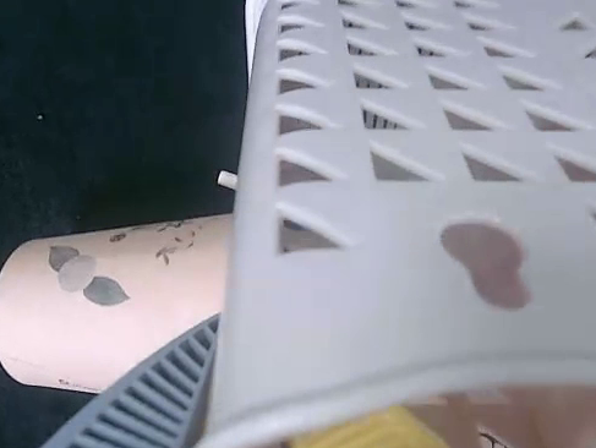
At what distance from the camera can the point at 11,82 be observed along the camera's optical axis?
22.1 cm

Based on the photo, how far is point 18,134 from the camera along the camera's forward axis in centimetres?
22.5

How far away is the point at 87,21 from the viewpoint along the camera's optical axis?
0.715 ft

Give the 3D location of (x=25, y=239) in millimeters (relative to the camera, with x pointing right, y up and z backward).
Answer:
(-114, -7, -234)

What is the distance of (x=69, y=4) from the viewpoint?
21.8 cm

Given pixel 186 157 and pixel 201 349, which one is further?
pixel 186 157

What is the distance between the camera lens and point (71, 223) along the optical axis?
23.3cm

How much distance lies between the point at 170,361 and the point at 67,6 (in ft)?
0.55

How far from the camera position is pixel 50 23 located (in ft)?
0.72

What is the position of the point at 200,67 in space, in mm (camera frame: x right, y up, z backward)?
(-39, 62, -224)

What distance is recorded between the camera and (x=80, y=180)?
23.0cm

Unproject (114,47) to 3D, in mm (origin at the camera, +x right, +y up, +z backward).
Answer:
(-71, 68, -219)

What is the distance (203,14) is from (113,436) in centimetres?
17.7

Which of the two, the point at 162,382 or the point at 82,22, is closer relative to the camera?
the point at 162,382

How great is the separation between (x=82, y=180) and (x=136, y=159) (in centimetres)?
2.4

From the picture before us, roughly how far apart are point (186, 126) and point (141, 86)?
2.3 cm

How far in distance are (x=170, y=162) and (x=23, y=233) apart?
0.224ft

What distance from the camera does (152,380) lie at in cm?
9.8

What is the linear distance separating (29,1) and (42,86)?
31 mm

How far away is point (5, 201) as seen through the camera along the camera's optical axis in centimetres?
23.0

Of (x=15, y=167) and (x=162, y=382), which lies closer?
(x=162, y=382)
